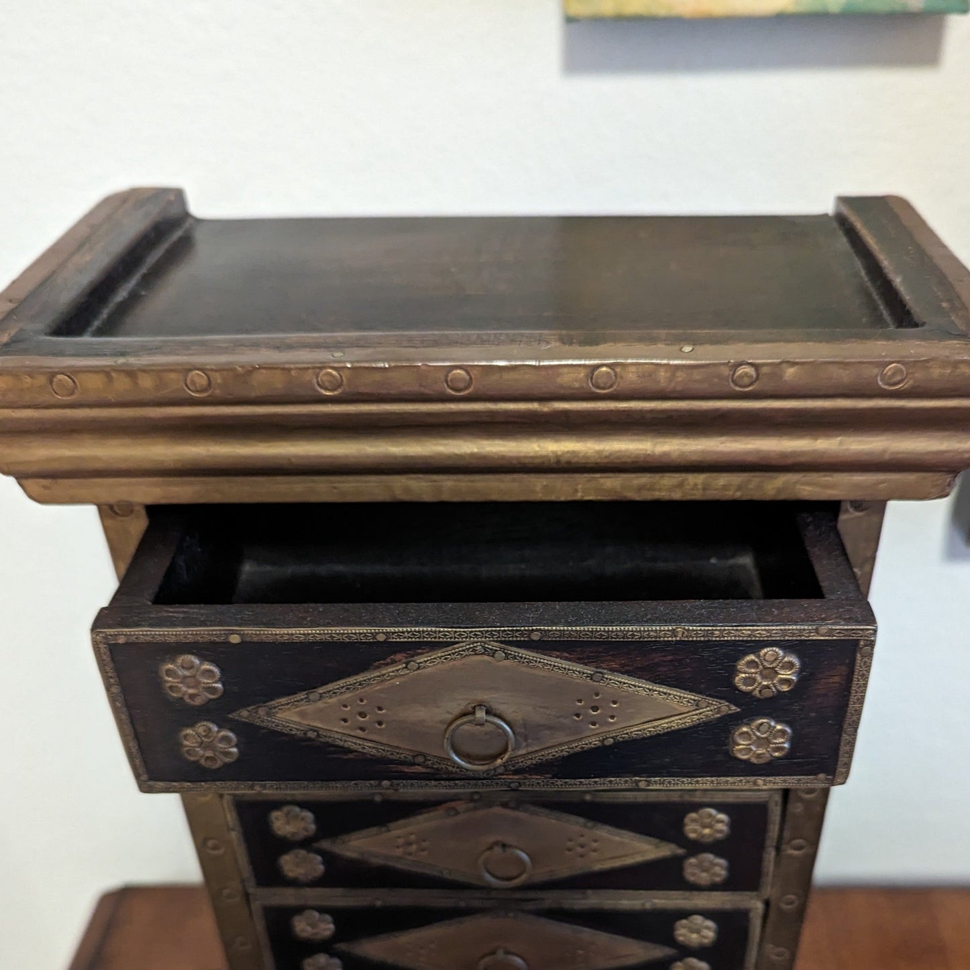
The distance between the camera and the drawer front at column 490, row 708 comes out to 40 centimetres.
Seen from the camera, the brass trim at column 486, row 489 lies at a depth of 41 centimetres.
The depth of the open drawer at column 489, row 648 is 39 centimetres.
